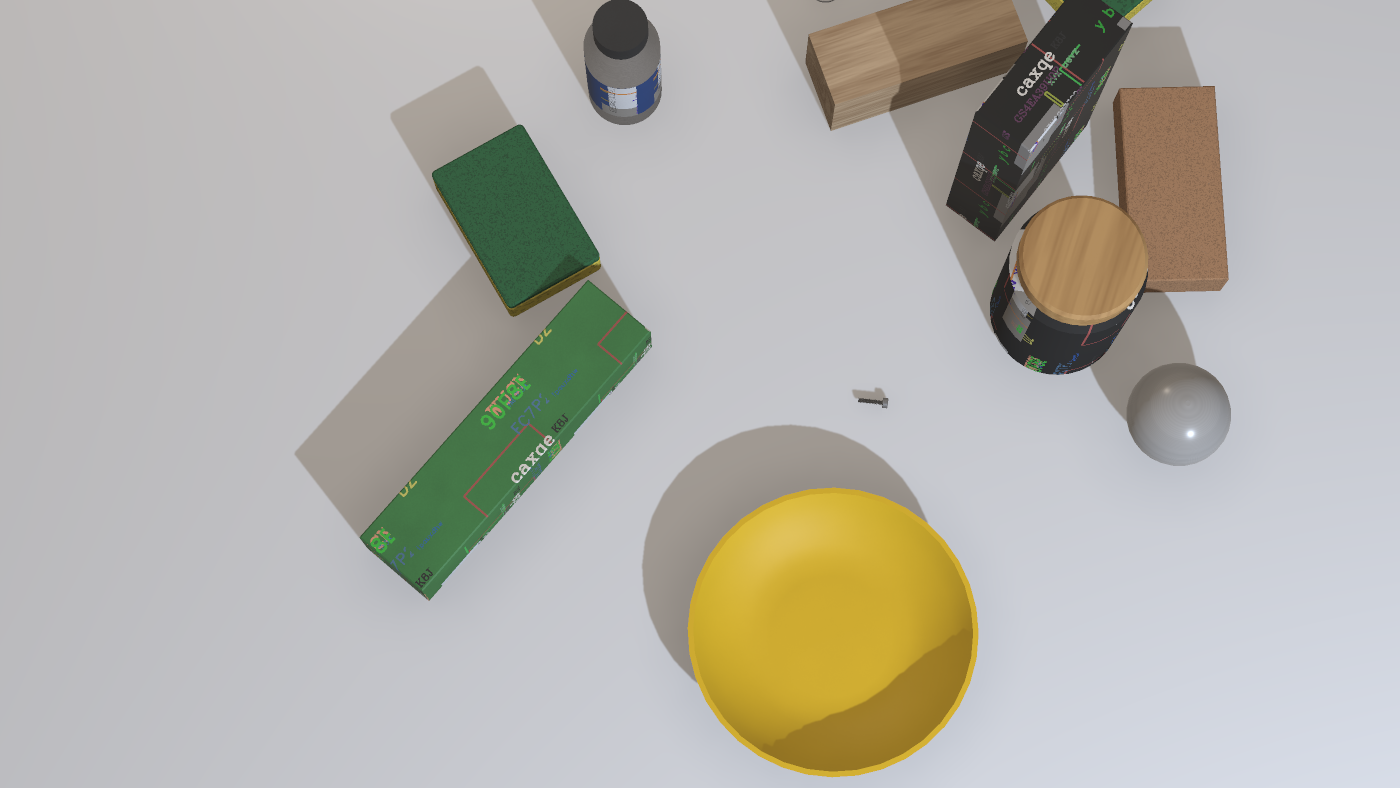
Q: Give me the depth of the box at pixel column 507, row 440.
A: 3.68 m
B: 1.44 m
C: 2.30 m
D: 0.90 m
A: B: 1.44 m
Q: What's the distance from my viewpoint to the sponge at pixel column 516, row 220?
A: 0.88 m
B: 1.48 m
A: B: 1.48 m
Q: What depth would a depth sensor at the camera report for the jar at pixel column 1069, row 284?
A: 1.38 m
B: 0.87 m
A: A: 1.38 m
Q: I'm wondering how far the jar at pixel column 1069, row 284 is from the bottle at pixel column 623, row 63.
A: 0.82 m
B: 0.47 m
C: 1.44 m
D: 0.27 m
A: D: 0.27 m
Q: Can you measure the point at column 159, row 222 to the sponge at pixel column 516, row 220?
A: 0.43 m
B: 0.21 m
A: B: 0.21 m
Q: Checking: how far is the point at column 159, row 222 from my camera right now?
A: 2.23 m
B: 3.31 m
C: 1.02 m
D: 1.51 m
A: D: 1.51 m
